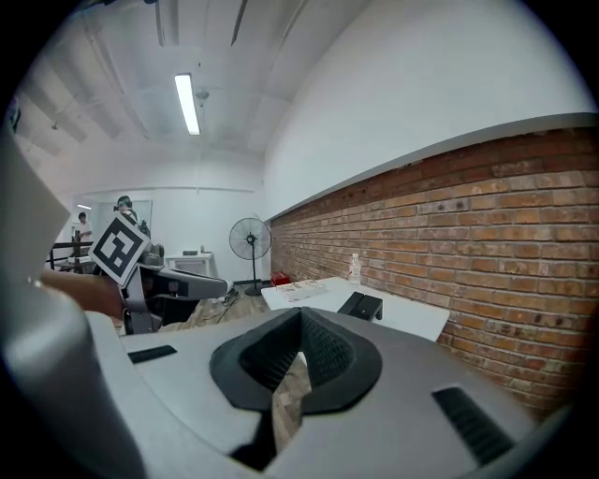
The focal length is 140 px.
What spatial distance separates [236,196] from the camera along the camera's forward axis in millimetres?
2955

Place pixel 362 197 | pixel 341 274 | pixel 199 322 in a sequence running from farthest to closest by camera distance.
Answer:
1. pixel 199 322
2. pixel 341 274
3. pixel 362 197

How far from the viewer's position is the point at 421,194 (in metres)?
0.540

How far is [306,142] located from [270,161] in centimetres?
156.7

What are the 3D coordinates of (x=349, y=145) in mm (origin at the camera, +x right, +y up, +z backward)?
(306, 578, -764)

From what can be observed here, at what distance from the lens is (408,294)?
590 mm

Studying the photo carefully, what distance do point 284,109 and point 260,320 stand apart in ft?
9.448

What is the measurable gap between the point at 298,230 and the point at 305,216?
253mm

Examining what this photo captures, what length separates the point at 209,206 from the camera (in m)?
2.721

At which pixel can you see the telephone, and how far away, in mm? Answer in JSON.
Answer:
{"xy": [361, 303], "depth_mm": 464}

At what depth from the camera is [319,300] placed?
69.0 centimetres

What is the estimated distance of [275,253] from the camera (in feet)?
8.998

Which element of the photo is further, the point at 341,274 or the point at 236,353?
the point at 341,274

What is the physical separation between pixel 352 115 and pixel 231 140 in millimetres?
3000

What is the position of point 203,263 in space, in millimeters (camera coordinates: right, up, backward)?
(-1912, -498, -2457)

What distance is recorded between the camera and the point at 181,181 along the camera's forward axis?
7.955 ft

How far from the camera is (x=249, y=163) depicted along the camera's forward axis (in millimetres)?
3041

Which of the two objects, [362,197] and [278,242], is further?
[278,242]
